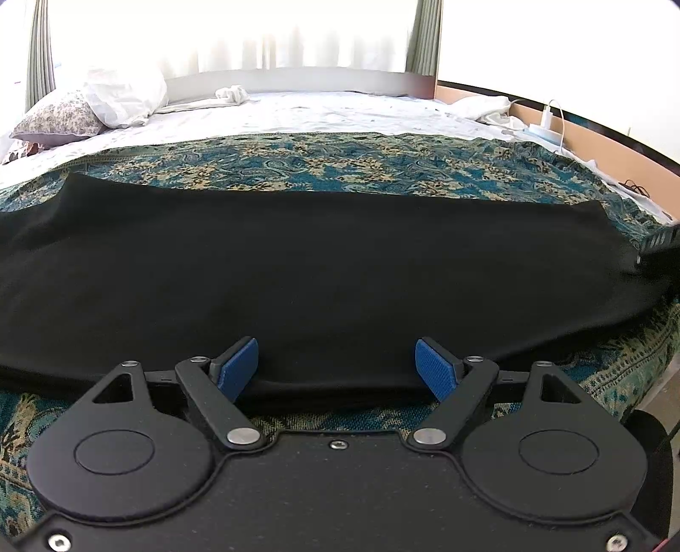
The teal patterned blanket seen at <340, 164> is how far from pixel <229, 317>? 33.2 cm.
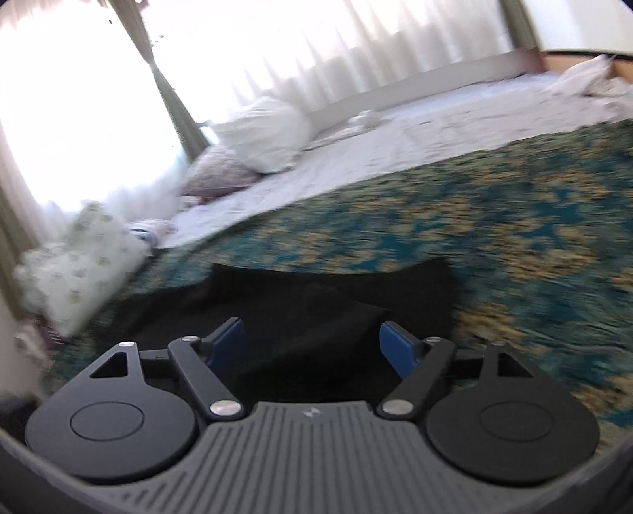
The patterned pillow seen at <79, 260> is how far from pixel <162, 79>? 153.5 cm.
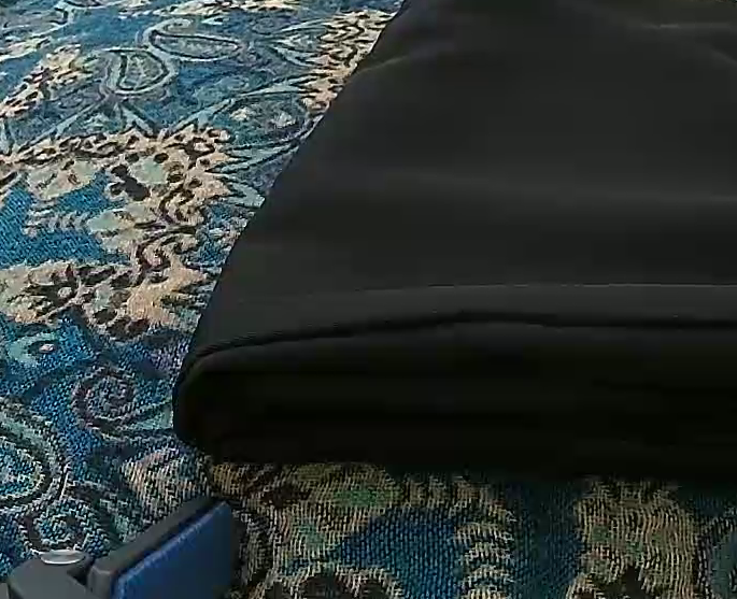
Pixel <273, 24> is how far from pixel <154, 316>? 21.8 cm.
